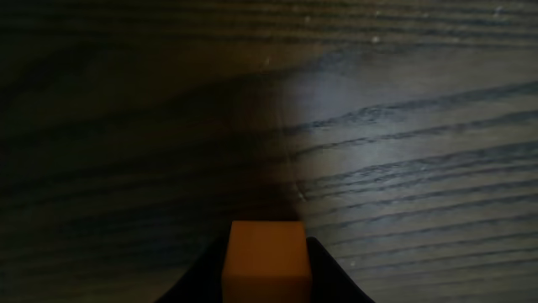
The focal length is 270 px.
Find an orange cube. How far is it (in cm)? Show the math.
Pixel: (266, 272)
Endpoints: (224, 262), (308, 262)
Size in pixels = 308 − 224 = 84 px
Physical size ≈ 2.4 cm
Depth = focal length × physical size ÷ size in pixels = 270 × 2.4 ÷ 84 = 7.7 cm
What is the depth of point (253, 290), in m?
0.075
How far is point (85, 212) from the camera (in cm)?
9.6
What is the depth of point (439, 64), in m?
0.085
